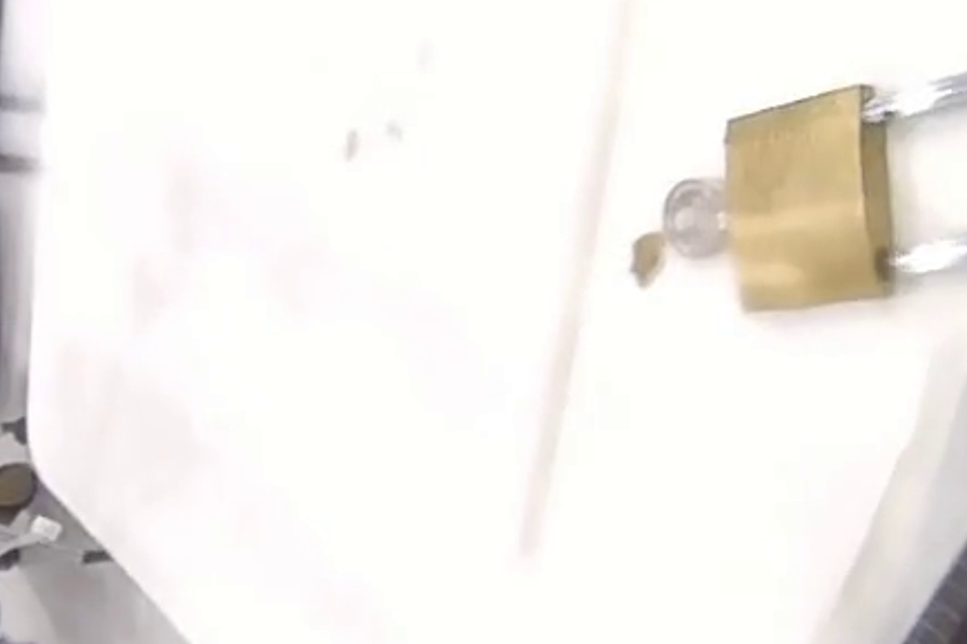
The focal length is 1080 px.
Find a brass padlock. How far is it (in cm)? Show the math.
Position in the image: (798, 206)
Edge pixels: (851, 87), (884, 293)
Size in the image = sqrt((884 - 851)**2 + (293 - 87)**2) = 209 px
Physical size ~ 4.4 cm
Depth = focal length * physical size / size in the image = 1080 * 4.4 / 209 = 22.7 cm
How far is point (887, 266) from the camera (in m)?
0.228
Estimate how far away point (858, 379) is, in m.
0.239
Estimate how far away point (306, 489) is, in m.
0.413
